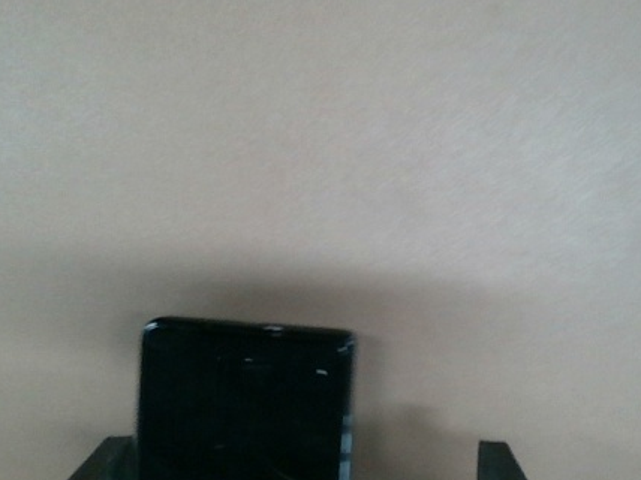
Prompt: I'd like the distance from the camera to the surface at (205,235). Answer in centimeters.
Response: Approx. 20.4 centimeters.

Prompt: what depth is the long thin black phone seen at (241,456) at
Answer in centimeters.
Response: Approx. 17.9 centimeters.

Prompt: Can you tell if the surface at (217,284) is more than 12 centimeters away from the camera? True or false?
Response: True.

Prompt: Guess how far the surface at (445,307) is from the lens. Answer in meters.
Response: Approx. 0.192 meters.

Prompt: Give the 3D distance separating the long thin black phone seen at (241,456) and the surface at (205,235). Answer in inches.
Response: Approx. 2.9 inches.

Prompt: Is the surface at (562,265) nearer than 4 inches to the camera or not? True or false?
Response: False.

